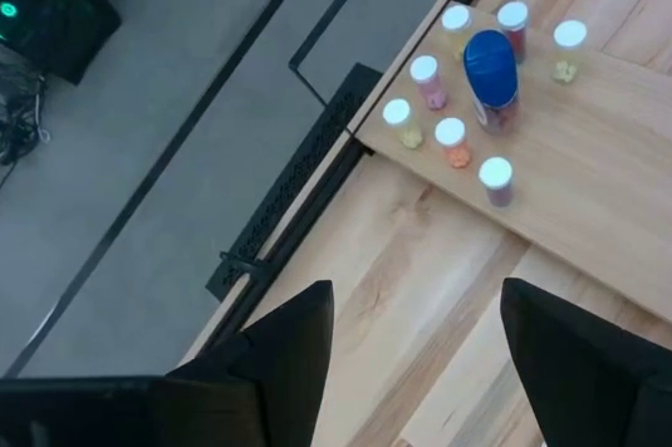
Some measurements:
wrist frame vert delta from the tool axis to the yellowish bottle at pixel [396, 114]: Up by 1.0 inches.
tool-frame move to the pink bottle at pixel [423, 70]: Right by 1.2 inches; up by 2.5 inches; forward by 12.4 inches.
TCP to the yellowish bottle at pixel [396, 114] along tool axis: 11.7 inches.
